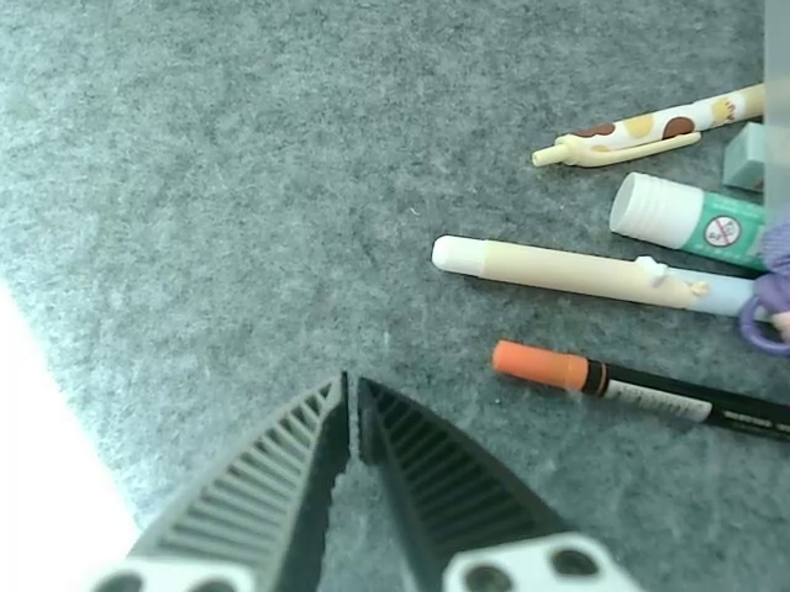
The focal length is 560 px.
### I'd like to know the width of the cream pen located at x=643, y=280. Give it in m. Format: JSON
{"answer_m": 0.011}

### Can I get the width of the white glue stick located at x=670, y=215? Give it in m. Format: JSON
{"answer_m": 0.019}

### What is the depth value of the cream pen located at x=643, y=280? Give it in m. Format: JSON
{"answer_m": 0.169}

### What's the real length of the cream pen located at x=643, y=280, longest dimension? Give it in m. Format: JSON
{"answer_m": 0.097}

